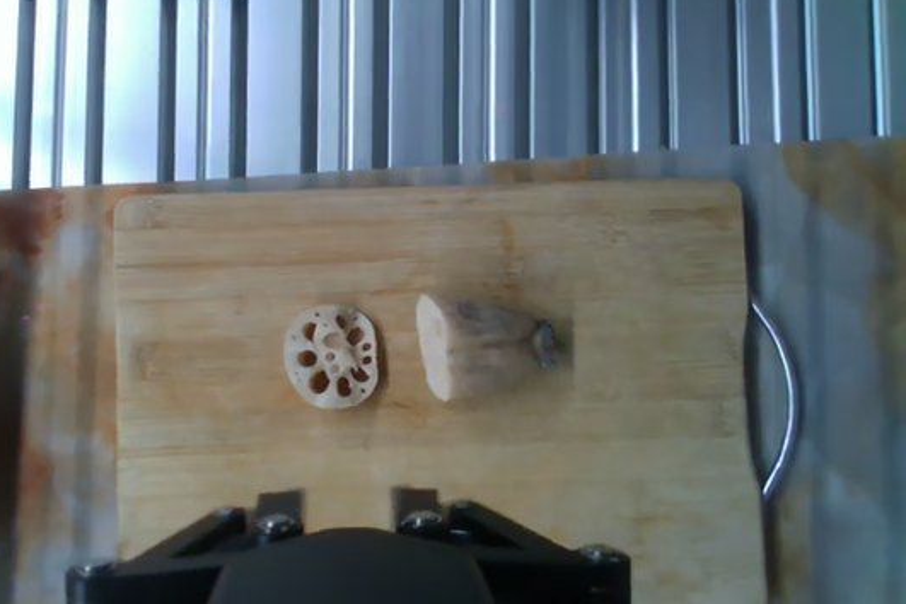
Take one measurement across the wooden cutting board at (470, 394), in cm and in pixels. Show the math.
Physical size ≈ 32.8 cm
Edge pixels: (118, 400), (741, 391)
Size in the image = √((741 − 118)² + (400 − 391)²) = 623 px
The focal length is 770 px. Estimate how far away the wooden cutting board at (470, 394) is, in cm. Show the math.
Distance = focal length × physical size / size in the image = 770 × 32.8 / 623 = 40.5 cm
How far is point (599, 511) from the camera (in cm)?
40.3
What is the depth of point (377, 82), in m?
0.436
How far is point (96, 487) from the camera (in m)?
0.421
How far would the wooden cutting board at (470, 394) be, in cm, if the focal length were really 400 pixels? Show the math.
Distance = focal length × physical size / size in the image = 400 × 32.8 / 623 = 21.1 cm
